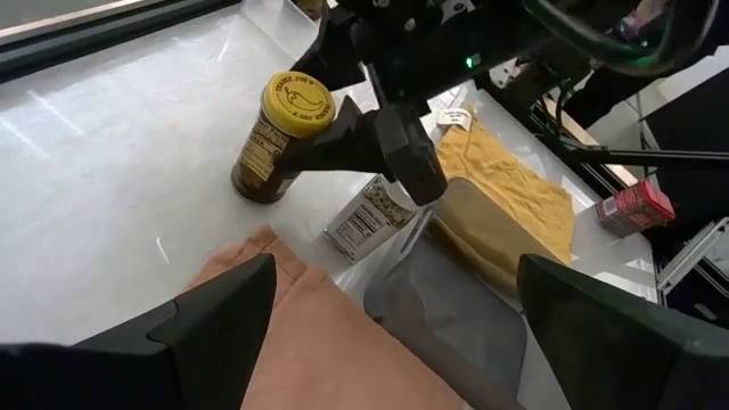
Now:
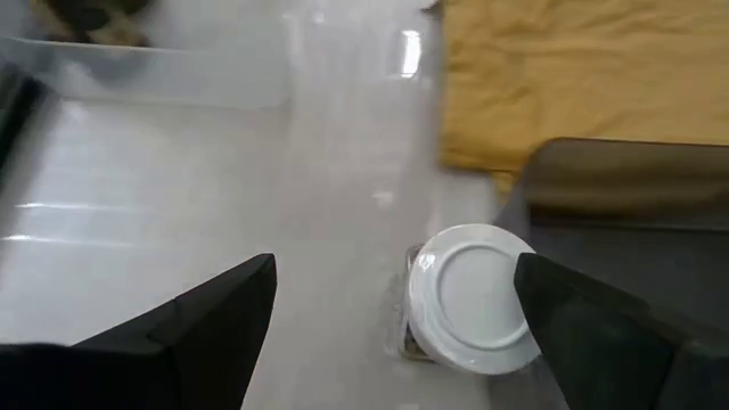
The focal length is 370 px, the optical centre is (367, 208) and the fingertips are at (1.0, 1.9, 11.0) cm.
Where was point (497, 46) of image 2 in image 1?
[463, 161]
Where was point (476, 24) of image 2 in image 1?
[459, 145]
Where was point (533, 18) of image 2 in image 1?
[485, 166]
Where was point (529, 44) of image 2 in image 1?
[476, 173]
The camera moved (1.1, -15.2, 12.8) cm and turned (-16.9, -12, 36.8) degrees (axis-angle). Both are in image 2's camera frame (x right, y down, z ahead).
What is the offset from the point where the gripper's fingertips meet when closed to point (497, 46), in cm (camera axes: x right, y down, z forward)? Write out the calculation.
In image 1: (463, 161)
Lens distortion: small
With the camera's turn undone = (463, 161) rotated by (16.9, 12, -36.8) degrees = (466, -45)
Disparity in y = -45 - 46 = -91 px
Pixels from centre = -45 - 208 = -253 px
Depth = (focal length × move down - pixels from centre × move ahead) / disparity = (370 × (-15.2) - (-253) × 12.8) / (-91) = (-5624 - (-3238.4)) / (-91) = -2385.6 / (-91) = 26.2 cm
Right of the camera ≈ 9.3 cm
Down from the camera ≈ -11.6 cm
From the fingertips = (right, down, depth) - fingertips = (9.3, -11.6, 26.2) - (1.0, 1.9, 11.0) = (8.3, -13.5, 15.2) cm
Would the fingertips close on that exact spot? no
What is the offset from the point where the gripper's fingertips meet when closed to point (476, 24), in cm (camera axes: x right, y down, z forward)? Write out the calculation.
In image 1: (459, 145)
Lens distortion: small
With the camera's turn undone = (459, 145) rotated by (16.9, 12, -36.8) degrees = (451, -59)
Disparity in y = -59 - 24 = -83 px
Pixels from centre = -59 - 208 = -267 px
Depth = (focal length × move down - pixels from centre × move ahead) / disparity = (370 × (-15.2) - (-267) × 12.8) / (-83) = (-5624 - (-3417.6)) / (-83) = -2206.4 / (-83) = 26.6 cm
Right of the camera ≈ 7.9 cm
Down from the camera ≈ -13.4 cm
From the fingertips = (right, down, depth) - fingertips = (7.9, -13.4, 26.6) - (1.0, 1.9, 11.0) = (6.9, -15.3, 15.6) cm
Would the fingertips close on that exact spot? no
